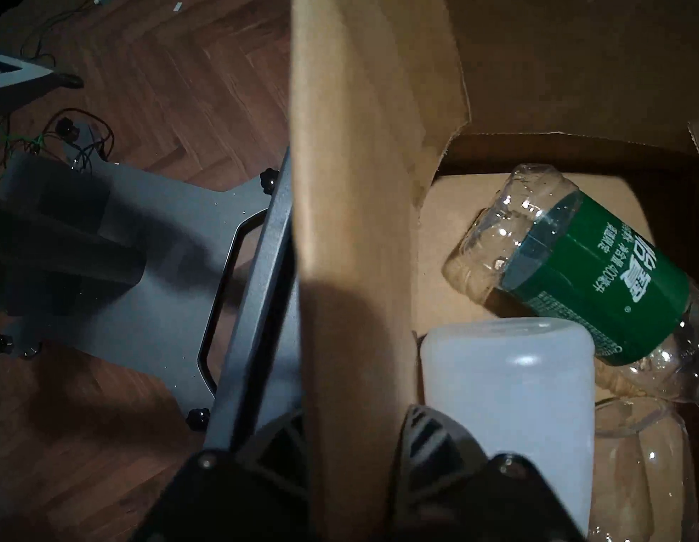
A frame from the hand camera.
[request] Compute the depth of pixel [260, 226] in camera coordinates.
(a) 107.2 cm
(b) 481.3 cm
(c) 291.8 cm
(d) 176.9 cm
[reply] a
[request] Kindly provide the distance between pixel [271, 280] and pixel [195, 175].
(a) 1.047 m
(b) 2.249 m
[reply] a
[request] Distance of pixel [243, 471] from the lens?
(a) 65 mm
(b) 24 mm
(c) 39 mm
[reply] a
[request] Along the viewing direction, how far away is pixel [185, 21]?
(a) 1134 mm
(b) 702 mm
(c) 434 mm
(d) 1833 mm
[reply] a
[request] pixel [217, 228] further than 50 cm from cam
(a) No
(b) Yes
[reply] b
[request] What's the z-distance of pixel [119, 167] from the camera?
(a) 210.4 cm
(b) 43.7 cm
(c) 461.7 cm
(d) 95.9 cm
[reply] d
